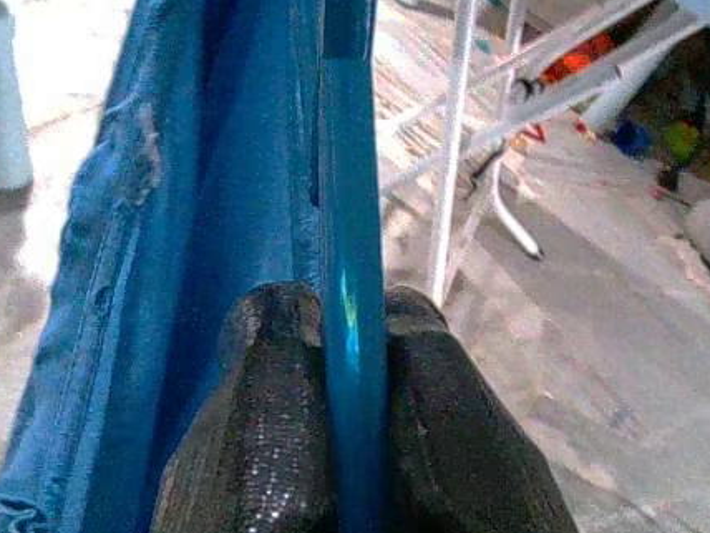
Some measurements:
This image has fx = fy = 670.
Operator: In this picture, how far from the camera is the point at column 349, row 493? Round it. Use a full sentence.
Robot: The point at column 349, row 493 appears at a camera distance of 6 centimeters.
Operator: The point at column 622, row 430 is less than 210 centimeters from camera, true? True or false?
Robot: True.
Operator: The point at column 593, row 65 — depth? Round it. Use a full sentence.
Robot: Relative to the camera, the point at column 593, row 65 sits at a depth of 84 centimeters.
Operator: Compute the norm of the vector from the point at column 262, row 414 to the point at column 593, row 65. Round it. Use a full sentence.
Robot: The 3D distance between the point at column 262, row 414 and the point at column 593, row 65 comes to 87 centimeters.
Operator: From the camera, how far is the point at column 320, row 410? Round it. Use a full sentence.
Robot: From the viewpoint of this photo, the point at column 320, row 410 is 6 centimeters away.
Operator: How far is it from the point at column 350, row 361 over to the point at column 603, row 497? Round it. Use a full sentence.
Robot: From the point at column 350, row 361 to the point at column 603, row 497 it is 120 centimeters.
